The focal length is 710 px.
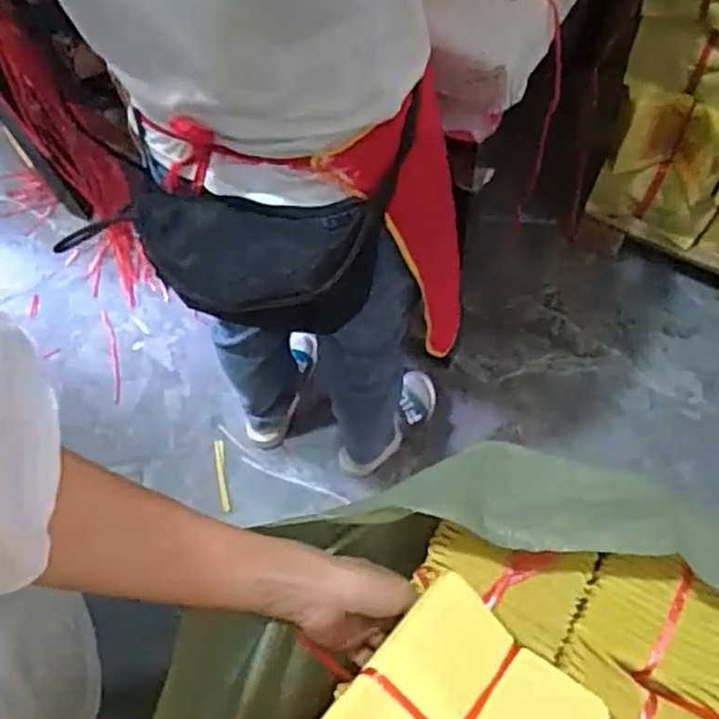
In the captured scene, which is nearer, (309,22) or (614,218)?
(309,22)

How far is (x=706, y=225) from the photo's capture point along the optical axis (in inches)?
50.63

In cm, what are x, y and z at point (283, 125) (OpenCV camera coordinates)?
(-5.9, -18.2, 55.8)

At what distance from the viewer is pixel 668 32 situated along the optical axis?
1032 mm

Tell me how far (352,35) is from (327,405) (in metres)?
0.941

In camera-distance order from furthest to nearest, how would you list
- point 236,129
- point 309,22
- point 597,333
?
point 597,333, point 236,129, point 309,22

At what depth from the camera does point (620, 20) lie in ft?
3.833

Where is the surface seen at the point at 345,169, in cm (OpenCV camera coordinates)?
(-1.2, -16.3, 61.4)

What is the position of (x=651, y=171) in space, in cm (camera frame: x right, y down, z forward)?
(52.9, -34.0, 125.9)

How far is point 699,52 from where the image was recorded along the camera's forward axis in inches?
40.87

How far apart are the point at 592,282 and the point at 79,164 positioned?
1.036 m

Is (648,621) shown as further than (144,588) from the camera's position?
Yes

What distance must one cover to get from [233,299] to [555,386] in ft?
2.901

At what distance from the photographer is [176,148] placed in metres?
0.652

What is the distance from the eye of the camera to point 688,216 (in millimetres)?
1290

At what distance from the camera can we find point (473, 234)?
1.377 m

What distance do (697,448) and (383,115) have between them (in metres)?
1.023

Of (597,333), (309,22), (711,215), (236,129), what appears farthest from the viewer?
(597,333)

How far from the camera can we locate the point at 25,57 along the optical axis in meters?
1.233

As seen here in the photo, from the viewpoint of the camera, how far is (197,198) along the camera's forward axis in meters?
0.668

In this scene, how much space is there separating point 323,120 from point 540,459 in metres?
0.309

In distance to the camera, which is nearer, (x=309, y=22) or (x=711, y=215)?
(x=309, y=22)

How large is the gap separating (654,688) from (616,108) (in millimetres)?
1061
